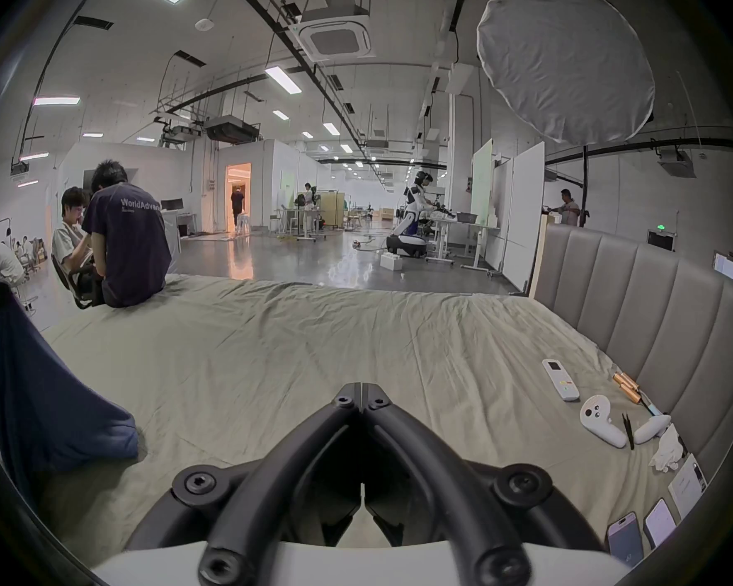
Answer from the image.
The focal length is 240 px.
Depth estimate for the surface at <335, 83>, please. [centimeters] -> 498.1 centimeters
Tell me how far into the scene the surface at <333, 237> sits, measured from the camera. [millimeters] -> 5891 millimeters
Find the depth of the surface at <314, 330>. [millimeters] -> 616 millimeters
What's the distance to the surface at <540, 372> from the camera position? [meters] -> 0.439 meters
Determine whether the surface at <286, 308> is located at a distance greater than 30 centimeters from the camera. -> Yes
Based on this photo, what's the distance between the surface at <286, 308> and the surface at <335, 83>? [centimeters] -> 745.2 centimeters
